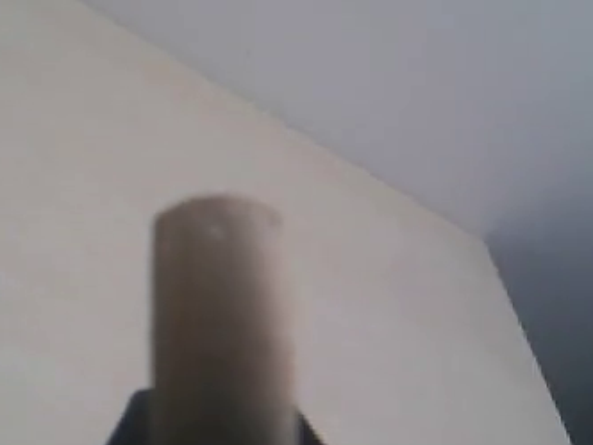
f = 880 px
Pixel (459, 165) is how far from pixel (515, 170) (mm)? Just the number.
49

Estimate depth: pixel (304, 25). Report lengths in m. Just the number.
0.599

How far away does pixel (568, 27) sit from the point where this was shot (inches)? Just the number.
25.4

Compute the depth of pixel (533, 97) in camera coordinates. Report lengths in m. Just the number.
0.689

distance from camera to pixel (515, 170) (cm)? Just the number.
74.7

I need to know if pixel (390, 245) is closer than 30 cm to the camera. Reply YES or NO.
NO

